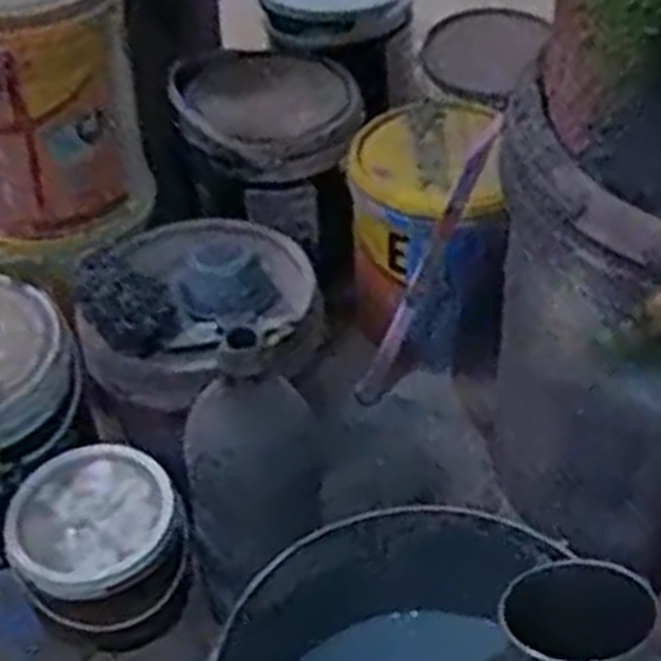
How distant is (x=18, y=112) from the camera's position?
3.139ft

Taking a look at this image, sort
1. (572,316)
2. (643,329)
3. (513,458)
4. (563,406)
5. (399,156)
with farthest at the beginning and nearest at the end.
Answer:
1. (399,156)
2. (513,458)
3. (563,406)
4. (572,316)
5. (643,329)

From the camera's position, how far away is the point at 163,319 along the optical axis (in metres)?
0.902

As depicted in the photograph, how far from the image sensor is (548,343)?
0.847 metres

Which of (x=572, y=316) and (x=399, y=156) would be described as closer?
(x=572, y=316)

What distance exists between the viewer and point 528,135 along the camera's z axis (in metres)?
0.770

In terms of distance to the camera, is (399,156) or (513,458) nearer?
(513,458)

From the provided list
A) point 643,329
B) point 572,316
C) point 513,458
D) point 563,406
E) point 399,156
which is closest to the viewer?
point 643,329

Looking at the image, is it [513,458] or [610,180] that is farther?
[513,458]

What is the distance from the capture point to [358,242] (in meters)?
1.143

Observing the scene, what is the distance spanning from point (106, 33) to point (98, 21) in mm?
11

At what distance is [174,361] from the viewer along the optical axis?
2.922 feet

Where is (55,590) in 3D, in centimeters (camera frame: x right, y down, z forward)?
(-21.3, 20.3, 85.0)

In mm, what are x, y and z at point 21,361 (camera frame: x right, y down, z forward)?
(-252, 28, 924)

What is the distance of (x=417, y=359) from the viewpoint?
113.6 centimetres

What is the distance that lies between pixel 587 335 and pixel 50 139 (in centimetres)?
50.1

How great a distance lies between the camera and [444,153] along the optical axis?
113.0 cm

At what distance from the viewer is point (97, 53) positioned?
965 mm

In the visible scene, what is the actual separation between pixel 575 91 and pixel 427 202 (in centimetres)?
38.1

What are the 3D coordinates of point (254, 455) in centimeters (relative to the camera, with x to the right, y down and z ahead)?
(-5.7, 9.6, 83.2)

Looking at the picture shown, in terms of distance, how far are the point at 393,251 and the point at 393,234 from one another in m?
0.017

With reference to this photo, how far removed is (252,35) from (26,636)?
868 mm

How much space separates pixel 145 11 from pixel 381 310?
1.322ft
